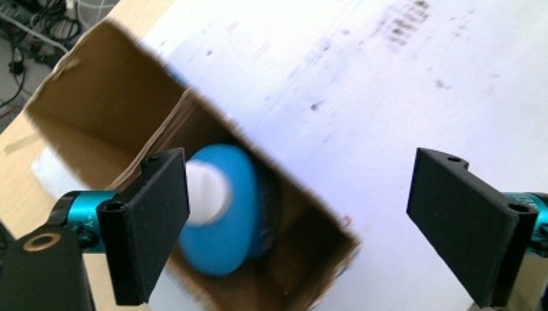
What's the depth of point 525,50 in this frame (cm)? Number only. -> 34.9
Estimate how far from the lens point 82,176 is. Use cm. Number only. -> 21.7
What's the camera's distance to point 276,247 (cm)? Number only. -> 34.6
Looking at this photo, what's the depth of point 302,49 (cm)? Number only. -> 38.6
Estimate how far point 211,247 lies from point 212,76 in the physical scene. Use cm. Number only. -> 26.4
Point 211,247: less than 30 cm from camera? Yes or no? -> Yes.
